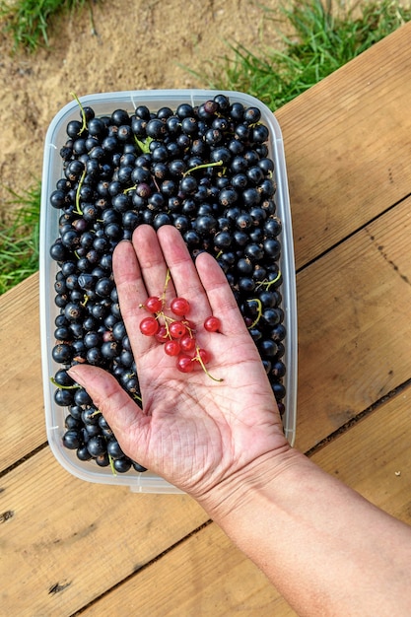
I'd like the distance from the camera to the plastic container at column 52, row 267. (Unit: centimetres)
61.1 cm.
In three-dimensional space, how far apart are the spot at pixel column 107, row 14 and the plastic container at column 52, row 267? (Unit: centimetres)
31.5 cm.
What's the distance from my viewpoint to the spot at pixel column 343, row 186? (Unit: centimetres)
63.4 cm.
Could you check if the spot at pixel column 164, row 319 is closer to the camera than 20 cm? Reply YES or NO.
NO.
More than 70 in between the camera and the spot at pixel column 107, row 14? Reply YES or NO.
NO.
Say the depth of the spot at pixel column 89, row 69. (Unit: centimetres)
80.5 cm.
